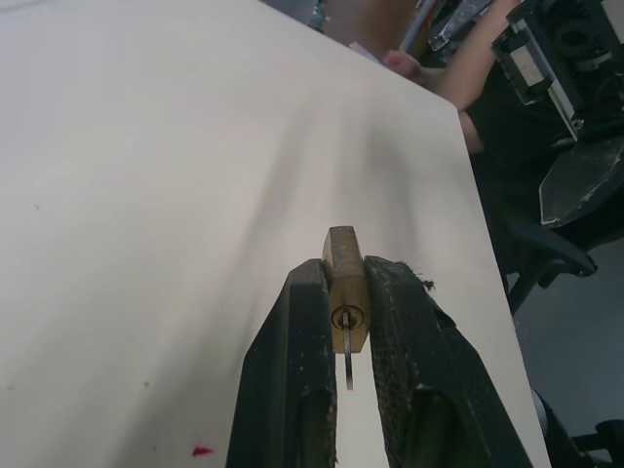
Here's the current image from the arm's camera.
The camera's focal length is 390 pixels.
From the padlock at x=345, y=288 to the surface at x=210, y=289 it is 0.104 meters.
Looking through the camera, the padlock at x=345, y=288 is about 0.090 meters away.
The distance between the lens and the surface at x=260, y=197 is 0.234 meters.
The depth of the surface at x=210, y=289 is 0.178 meters.
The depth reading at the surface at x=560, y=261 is 0.767 meters.
